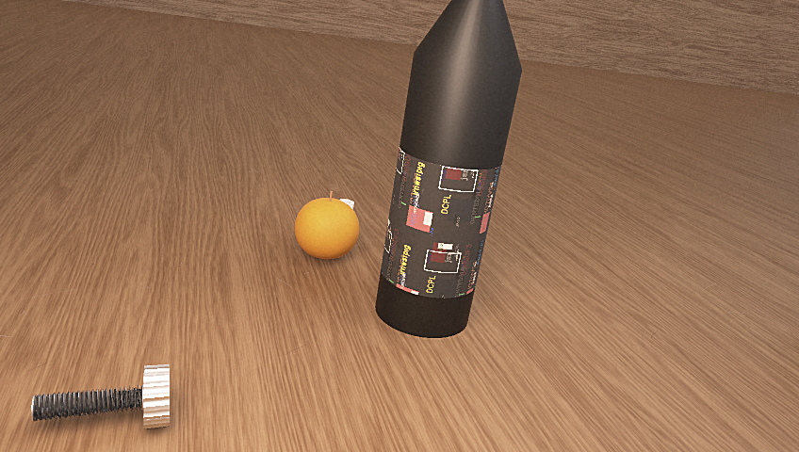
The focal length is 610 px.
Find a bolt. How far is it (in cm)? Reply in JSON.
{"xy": [107, 400], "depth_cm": 36.4}
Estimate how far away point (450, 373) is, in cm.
48.5
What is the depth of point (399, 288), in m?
0.522
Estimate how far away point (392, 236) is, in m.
0.520
